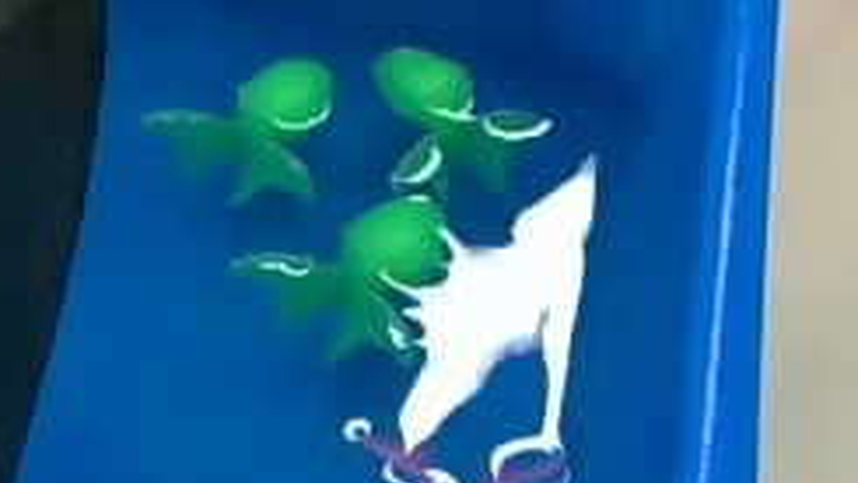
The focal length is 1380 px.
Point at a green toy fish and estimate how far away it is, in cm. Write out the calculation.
Location: (285, 99)
Edge pixels: (166, 137), (313, 130)
Apparent size = √((313 - 166)² + (137 - 130)²) = 147 px
Physical size ≈ 3.0 cm
Depth = focal length × physical size / apparent size = 1380 × 3.0 / 147 = 28.2 cm
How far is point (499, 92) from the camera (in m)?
0.315
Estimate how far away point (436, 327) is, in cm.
26.3
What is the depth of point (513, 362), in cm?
26.0
